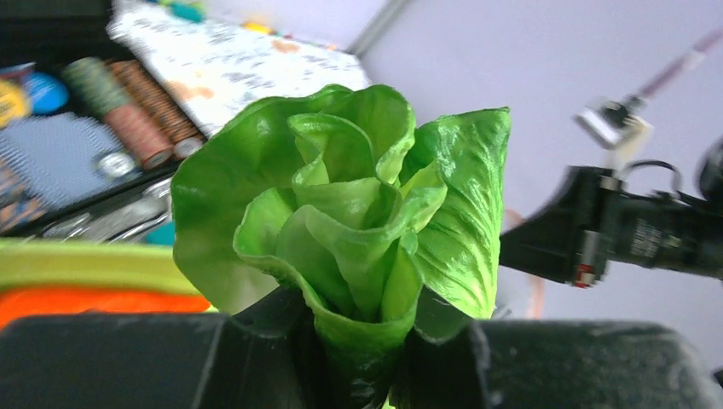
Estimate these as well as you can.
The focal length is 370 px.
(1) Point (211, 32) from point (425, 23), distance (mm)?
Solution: 473 millimeters
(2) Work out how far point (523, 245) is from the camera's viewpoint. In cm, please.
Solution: 33.1 centimeters
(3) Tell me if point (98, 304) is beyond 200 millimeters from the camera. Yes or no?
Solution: yes
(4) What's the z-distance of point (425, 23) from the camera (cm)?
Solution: 84.4 centimeters
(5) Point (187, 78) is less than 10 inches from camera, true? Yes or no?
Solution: no
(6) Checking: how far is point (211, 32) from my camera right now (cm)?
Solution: 64.5 centimeters
